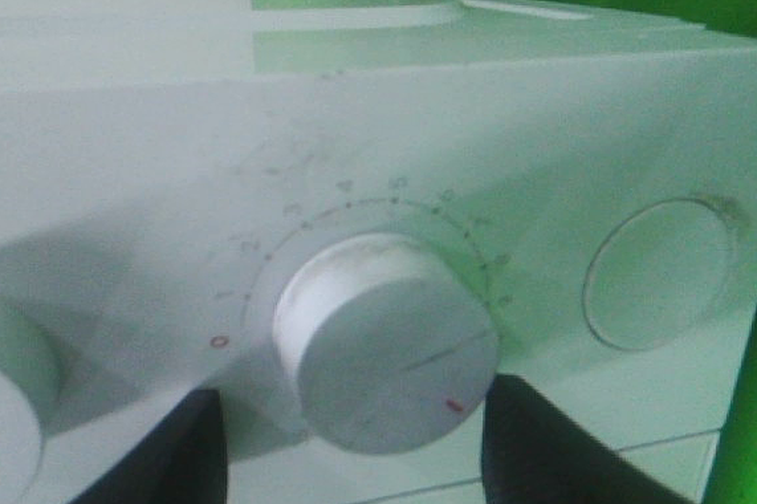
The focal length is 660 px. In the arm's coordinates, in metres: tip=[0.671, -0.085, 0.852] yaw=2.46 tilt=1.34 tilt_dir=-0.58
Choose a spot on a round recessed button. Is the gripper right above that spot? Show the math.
Round recessed button: pixel (660, 275)
Spot straight below the gripper: (338, 432)
Gap right in the picture ≈ -0.009 m (measured in the arm's xy plane; from this camera angle, the point appears right of the landing spot)
Gap up in the picture ≈ 0.019 m
Picture right, in the arm's axes = (cos(yaw), sin(yaw)) = (cos(2.46), sin(2.46)) = (-0.777, 0.630)
Picture up, in the arm's axes = (-sin(yaw), cos(yaw)) = (-0.630, -0.777)
Move = gap right * picture right + gap up * picture up = -0.009 * (-0.777, 0.630) + 0.019 * (-0.630, -0.777) = (-0.005, -0.020) m
Target = tip + move = (0.671, -0.085) + (-0.005, -0.020) = (0.666, -0.105) m
Length of the move = sqrt((-0.005)^2 + (-0.020)^2) = 0.021 m
Lined up (within 0.02 m)? 0.021 >= 0.02, so no
